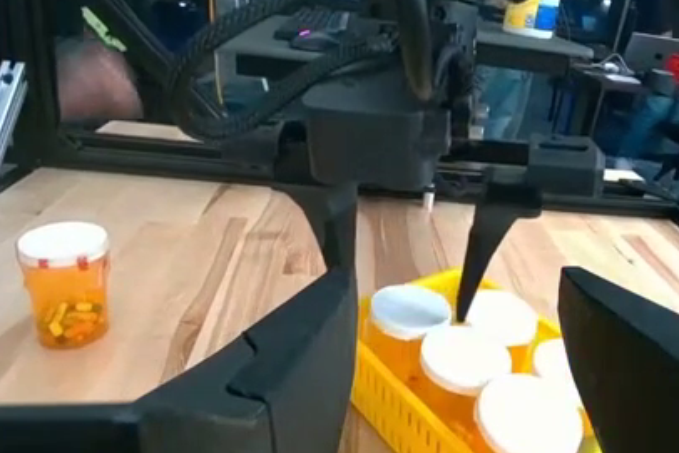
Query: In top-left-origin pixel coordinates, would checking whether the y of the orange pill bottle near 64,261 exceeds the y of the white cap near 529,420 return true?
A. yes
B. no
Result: B
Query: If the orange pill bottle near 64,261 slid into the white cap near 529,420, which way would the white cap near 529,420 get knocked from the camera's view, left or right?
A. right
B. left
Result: A
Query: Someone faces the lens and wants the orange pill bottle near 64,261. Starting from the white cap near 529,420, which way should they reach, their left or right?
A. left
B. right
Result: B
